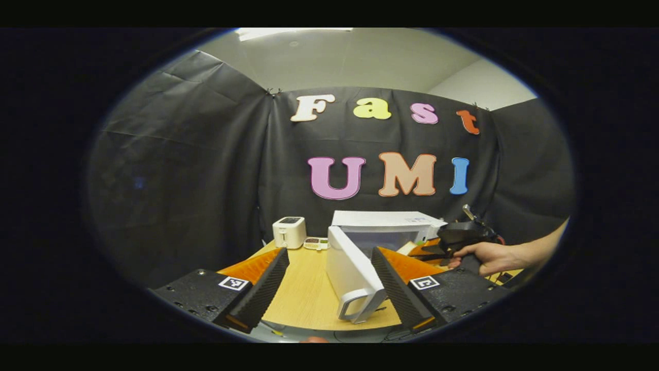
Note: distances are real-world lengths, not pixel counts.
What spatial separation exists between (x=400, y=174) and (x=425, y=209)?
270mm

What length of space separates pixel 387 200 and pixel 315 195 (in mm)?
410

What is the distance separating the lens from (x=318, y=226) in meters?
0.935

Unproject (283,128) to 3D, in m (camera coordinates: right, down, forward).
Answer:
(-0.281, -0.416, 0.907)

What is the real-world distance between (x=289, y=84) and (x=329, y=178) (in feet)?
3.746

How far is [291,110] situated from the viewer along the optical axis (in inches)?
35.07

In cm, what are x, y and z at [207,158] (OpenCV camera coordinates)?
(-54.6, -15.5, 57.4)

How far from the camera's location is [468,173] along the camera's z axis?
73.6 cm

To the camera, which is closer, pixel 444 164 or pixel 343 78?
pixel 444 164

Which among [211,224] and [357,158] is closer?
[211,224]

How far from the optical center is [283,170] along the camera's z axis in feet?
3.039

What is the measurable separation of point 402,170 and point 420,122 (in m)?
0.388

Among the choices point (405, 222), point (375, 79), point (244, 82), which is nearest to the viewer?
point (405, 222)

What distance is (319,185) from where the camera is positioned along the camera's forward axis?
2.980ft

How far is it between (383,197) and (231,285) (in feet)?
2.911

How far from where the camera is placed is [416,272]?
0.079 metres

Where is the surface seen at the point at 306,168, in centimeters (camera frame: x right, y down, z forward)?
(-13.3, -12.9, 91.0)

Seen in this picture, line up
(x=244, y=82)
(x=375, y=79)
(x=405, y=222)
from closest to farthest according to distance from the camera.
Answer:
(x=405, y=222)
(x=244, y=82)
(x=375, y=79)

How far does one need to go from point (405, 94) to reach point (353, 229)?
98.7 centimetres

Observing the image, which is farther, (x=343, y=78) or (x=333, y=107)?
(x=343, y=78)

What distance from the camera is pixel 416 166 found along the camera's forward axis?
0.838 m

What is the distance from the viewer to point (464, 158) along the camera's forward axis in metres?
0.748

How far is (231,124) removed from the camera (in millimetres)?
670
